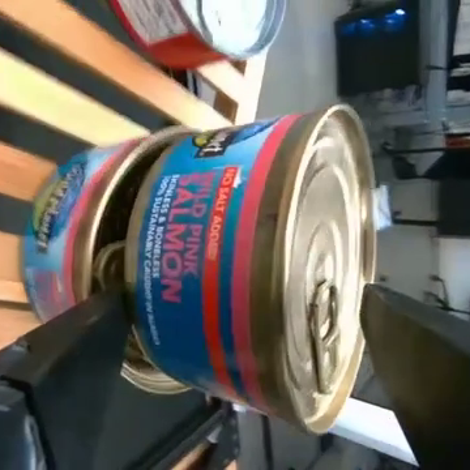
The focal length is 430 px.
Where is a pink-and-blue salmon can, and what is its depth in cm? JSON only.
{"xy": [250, 256], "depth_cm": 9.8}
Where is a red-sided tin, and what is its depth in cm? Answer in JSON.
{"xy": [192, 33], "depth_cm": 15.2}
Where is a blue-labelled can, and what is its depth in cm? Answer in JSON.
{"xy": [76, 229], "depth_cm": 11.9}
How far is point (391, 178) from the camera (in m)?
2.94
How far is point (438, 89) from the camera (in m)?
2.31
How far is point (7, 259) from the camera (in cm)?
13.8
